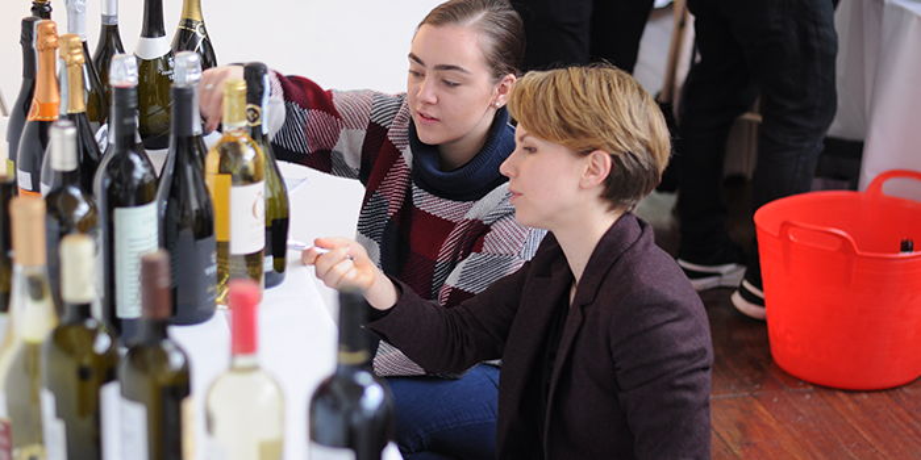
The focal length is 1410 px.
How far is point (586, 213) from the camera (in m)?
1.94
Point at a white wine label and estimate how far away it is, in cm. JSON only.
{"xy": [132, 253], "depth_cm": 151.1}
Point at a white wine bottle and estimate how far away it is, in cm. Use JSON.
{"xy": [237, 195], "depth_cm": 164.2}
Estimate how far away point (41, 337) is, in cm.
125.8
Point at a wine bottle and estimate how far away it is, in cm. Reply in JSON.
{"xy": [125, 204], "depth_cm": 151.5}
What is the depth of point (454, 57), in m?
2.27
